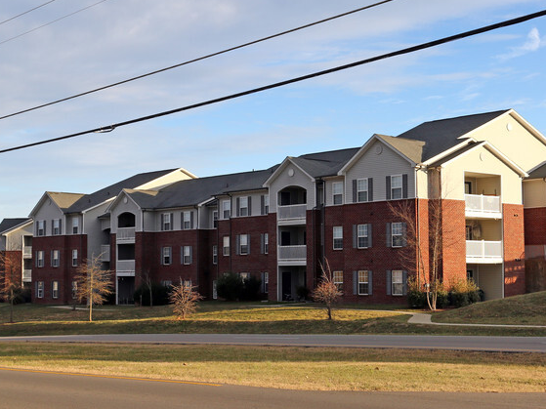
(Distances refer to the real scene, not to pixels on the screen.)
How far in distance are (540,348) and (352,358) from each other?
550cm

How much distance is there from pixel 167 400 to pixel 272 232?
131 ft

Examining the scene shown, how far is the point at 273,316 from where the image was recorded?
39812mm

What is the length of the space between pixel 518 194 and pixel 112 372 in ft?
117

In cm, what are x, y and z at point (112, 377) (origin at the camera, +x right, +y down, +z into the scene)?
(-357, 386, 1737)

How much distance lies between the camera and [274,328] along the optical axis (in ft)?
118

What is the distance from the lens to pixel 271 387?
14.9 metres

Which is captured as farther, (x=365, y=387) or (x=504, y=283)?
(x=504, y=283)

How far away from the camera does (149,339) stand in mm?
32947

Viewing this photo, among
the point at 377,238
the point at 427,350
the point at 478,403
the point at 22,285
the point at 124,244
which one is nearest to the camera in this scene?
the point at 478,403

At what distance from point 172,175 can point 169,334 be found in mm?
35105

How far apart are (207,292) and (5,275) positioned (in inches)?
946

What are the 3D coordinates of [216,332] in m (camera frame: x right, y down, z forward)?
(-2.68, 6.09, 36.72)

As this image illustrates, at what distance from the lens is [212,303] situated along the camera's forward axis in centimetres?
5548

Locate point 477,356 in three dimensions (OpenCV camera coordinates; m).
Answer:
(5.46, 4.08, 20.23)

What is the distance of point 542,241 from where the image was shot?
49.1 metres

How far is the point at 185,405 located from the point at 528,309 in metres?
24.6

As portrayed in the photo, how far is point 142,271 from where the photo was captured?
64.5 m

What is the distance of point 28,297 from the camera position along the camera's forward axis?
7750 cm

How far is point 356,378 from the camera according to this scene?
51.6 ft

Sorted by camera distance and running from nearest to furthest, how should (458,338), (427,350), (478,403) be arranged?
(478,403), (427,350), (458,338)

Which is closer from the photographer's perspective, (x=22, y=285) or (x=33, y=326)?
(x=33, y=326)

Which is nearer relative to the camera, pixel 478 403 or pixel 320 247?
pixel 478 403
